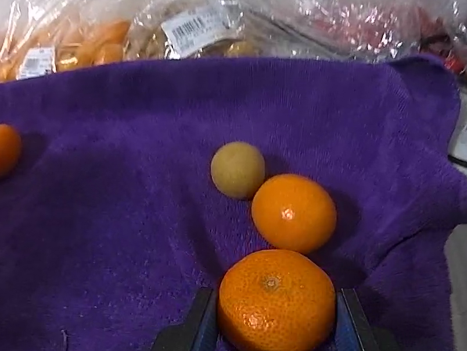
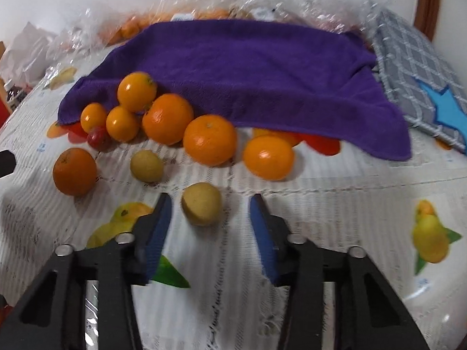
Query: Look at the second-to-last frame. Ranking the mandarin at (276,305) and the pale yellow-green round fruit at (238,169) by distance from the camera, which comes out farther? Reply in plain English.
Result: Out of the mandarin at (276,305) and the pale yellow-green round fruit at (238,169), the one further from the camera is the pale yellow-green round fruit.
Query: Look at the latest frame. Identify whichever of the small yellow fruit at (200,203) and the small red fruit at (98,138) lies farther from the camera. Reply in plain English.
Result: Comparing how far the small yellow fruit at (200,203) and the small red fruit at (98,138) are from the camera, the farther is the small red fruit.
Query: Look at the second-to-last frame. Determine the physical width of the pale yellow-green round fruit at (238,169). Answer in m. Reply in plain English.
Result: Edge to edge, the pale yellow-green round fruit at (238,169) spans 0.026 metres.
